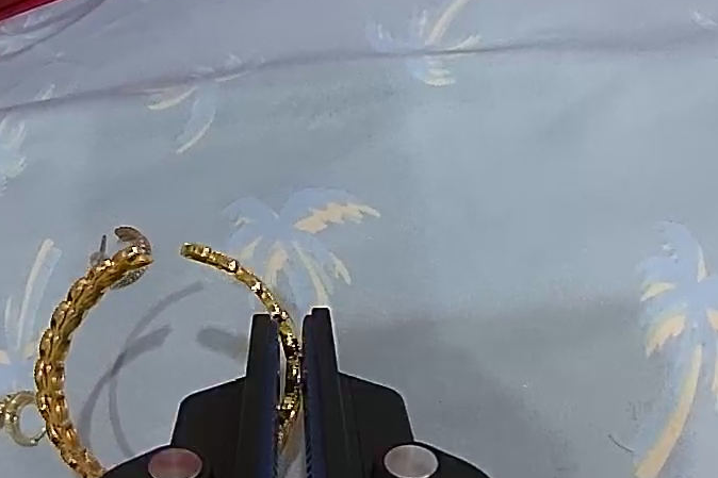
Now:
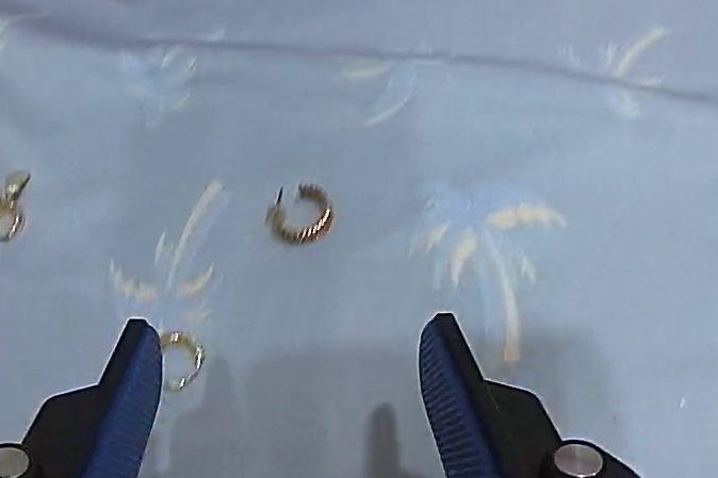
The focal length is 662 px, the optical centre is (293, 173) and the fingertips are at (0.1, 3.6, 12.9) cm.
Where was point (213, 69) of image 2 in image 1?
[42, 128]
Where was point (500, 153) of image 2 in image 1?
[307, 153]
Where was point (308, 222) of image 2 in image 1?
[125, 264]
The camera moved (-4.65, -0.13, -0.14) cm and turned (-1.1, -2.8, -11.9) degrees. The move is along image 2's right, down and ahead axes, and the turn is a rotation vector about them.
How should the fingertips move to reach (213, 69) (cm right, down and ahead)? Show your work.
Match in image 1: (42, 128)
Lens distortion: too large to triangulate
Depth ≈ 23.8 cm
Right of the camera = (x - centre x) × depth / focal length = (213 - 293) × 23.8 / 662 = -2.9 cm
Down from the camera = (y - centre y) × depth / focal length = (69 - 173) × 23.8 / 662 = -3.7 cm
From the fingertips = (right, down, depth) - fingertips = (-2.9, -3.7, 23.8) - (0.1, 3.6, 12.9) = (-3.0, -7.3, 10.9) cm
Would the fingertips close on that exact spot? no
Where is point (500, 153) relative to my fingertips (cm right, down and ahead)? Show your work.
Match in image 1: (307, 153)
Lens distortion: small
Corrected for the turn = (307, 153) rotated by (1.1, 2.8, 11.9) degrees = (344, 147)
Shift in x = 344 - 500 = -156 px
Pixels from centre = 344 - 293 = 51 px
Depth = (focal length × move right - pixels from centre × move ahead) / shift = (662 × (-4.65) - 51 × (-0.14)) / (-156) = (-3078.3 - (-7.14)) / (-156) = -3071.16 / (-156) = 19.7 cm
Right of the camera ≈ 6.4 cm
Down from the camera ≈ -0.6 cm
From the fingertips = (right, down, depth) - fingertips = (6.4, -0.6, 19.7) - (0.1, 3.6, 12.9) = (6.3, -4.2, 6.8) cm
Would the fingertips close on that exact spot? no
